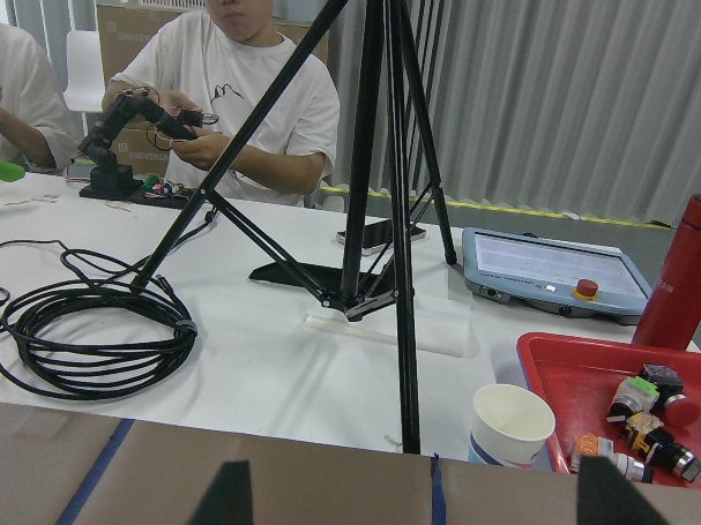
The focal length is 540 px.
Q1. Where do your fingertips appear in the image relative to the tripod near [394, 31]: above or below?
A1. below

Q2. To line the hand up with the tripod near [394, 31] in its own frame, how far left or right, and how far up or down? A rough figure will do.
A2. right: 0.01m, up: 0.24m

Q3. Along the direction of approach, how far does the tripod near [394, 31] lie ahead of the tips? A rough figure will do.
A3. 0.36m

